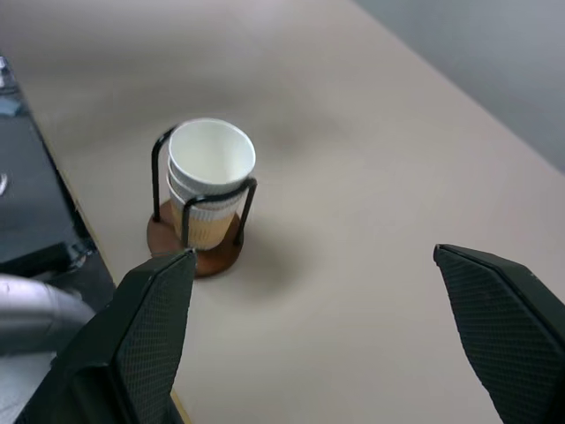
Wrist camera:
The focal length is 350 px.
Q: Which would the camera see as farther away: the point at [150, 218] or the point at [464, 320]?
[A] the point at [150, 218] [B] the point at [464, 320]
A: A
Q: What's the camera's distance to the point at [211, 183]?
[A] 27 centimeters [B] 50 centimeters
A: A
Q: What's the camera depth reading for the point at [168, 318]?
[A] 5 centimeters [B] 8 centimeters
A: B
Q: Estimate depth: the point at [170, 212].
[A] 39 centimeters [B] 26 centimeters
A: A
